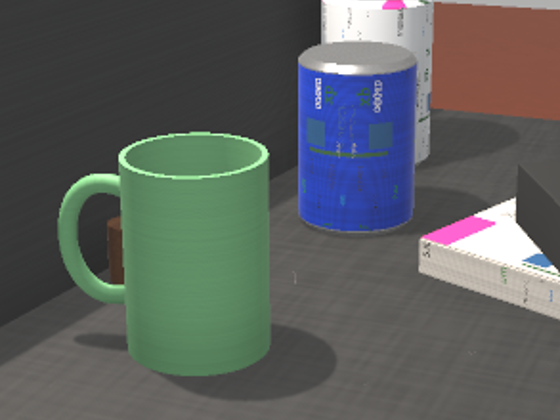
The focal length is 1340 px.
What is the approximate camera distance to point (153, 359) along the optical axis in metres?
0.669

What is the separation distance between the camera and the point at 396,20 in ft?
3.012

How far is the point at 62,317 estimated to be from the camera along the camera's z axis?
2.399 feet

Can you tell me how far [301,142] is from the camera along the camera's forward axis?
33.33 inches

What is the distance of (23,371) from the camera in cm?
67.1

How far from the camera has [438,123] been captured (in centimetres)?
108.0

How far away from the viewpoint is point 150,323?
2.176ft

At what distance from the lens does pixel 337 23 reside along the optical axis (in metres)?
0.930
